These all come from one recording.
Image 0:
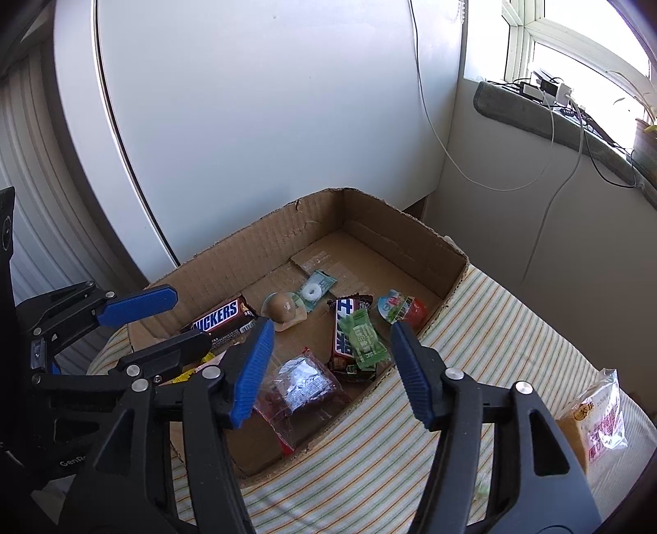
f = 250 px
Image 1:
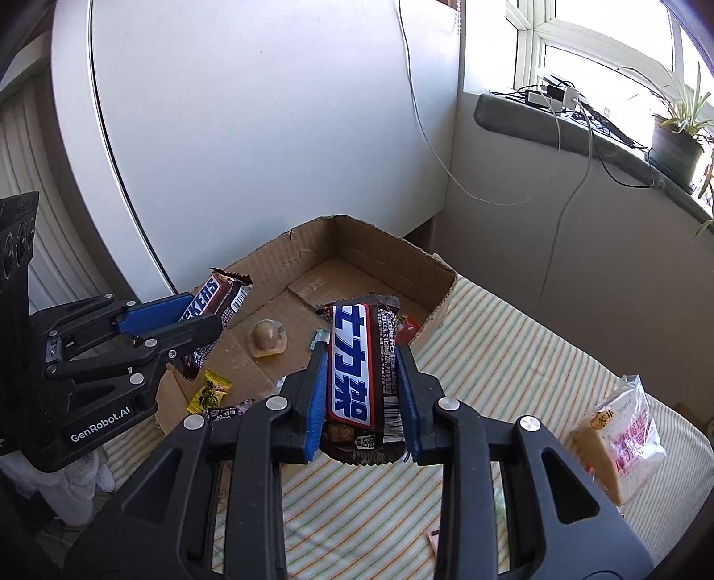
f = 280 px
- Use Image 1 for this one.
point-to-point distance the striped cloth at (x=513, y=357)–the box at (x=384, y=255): 0.174 m
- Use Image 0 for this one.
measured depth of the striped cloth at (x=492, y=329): 0.211 m
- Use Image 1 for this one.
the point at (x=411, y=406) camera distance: 0.075 m
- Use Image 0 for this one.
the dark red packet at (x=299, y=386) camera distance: 0.148 m
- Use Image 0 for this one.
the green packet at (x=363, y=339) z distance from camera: 0.187 m
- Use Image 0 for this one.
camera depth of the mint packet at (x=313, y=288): 0.245 m
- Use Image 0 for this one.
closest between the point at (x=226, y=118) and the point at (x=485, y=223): the point at (x=226, y=118)
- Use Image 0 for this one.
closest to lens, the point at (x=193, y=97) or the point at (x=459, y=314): the point at (x=193, y=97)
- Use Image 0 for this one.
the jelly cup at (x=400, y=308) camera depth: 0.208 m
